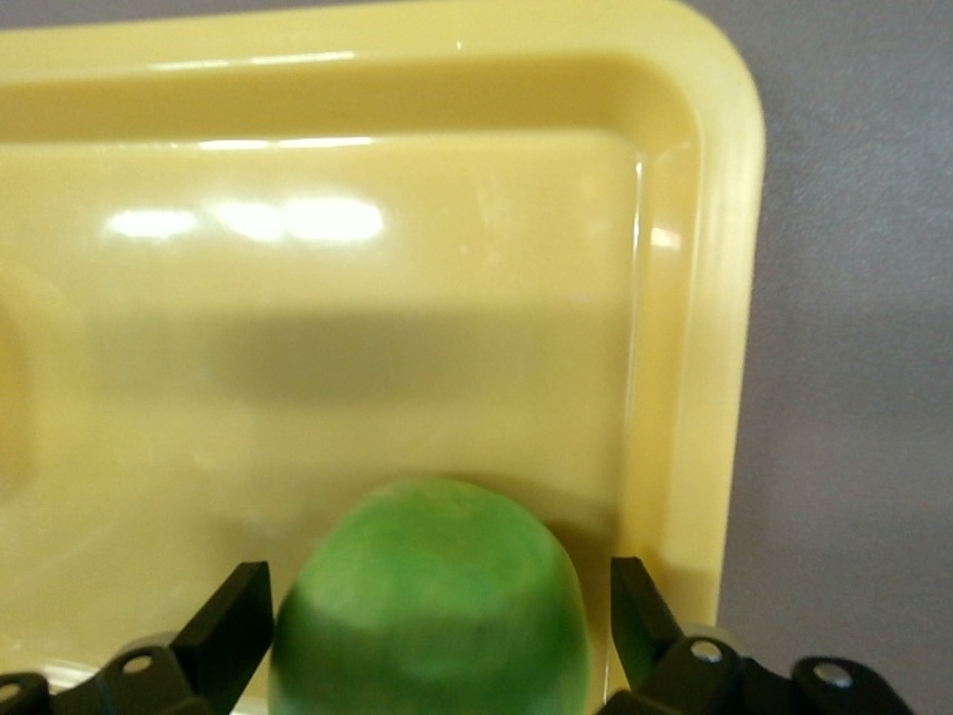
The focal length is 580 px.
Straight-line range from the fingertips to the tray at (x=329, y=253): 9.9 cm.
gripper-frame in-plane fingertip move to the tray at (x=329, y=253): Left 3.4 cm, up 9.0 cm.
